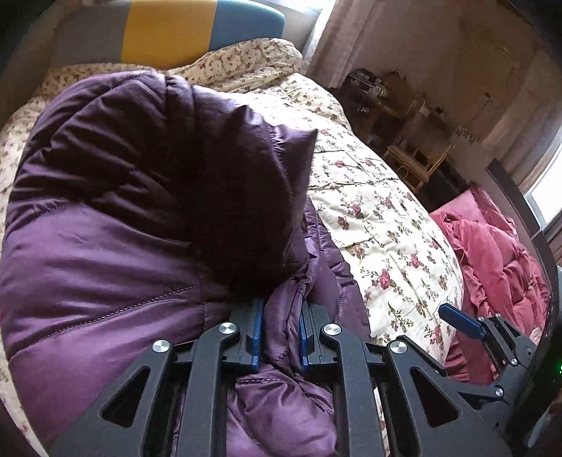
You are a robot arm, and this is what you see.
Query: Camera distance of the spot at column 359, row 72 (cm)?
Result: 136.3 cm
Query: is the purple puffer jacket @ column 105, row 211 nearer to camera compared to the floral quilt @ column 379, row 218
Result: yes
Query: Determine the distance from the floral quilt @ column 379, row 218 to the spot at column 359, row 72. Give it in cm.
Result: 178.1 cm
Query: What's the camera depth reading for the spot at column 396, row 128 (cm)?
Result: 132.8 cm
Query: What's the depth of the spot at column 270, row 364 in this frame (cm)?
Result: 7.9 cm
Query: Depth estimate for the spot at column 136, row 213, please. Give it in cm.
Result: 10.2 cm
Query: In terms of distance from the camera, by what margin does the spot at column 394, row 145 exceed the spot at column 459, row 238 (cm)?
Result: 79.7 cm
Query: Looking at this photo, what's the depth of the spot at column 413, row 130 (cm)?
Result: 140.5 cm
